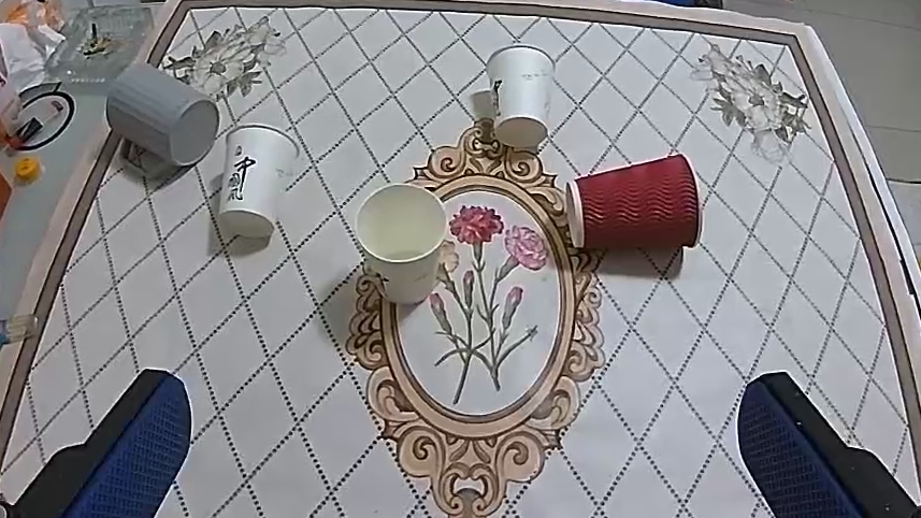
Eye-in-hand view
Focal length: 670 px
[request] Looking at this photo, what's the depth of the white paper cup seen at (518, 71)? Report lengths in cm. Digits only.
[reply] 66.7
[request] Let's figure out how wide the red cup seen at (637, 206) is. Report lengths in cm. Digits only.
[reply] 7.2
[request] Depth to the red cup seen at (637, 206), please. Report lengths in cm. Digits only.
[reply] 56.1
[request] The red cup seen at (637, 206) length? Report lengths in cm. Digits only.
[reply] 11.7
